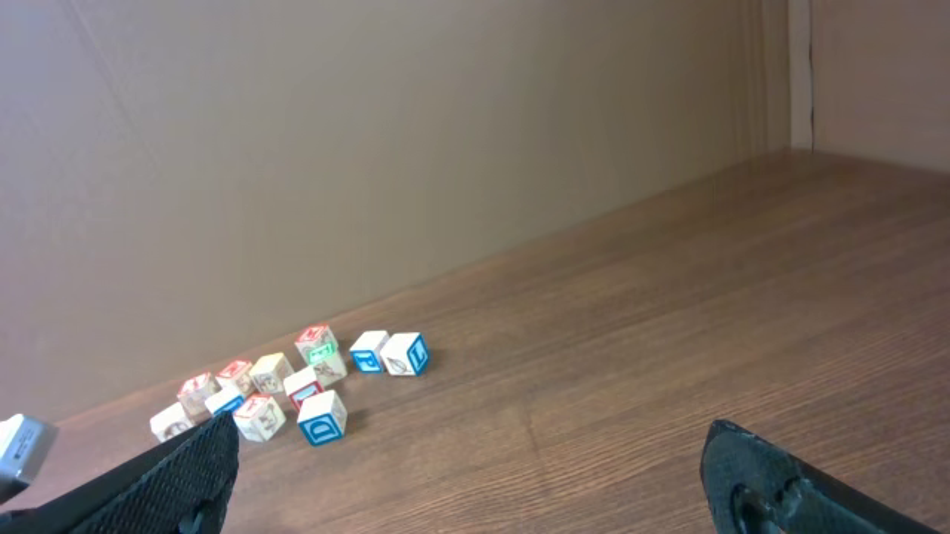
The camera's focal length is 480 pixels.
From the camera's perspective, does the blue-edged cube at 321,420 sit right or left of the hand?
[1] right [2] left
2

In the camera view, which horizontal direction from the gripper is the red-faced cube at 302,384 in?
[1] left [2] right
1

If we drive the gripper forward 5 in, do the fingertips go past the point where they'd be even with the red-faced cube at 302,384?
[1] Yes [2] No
2

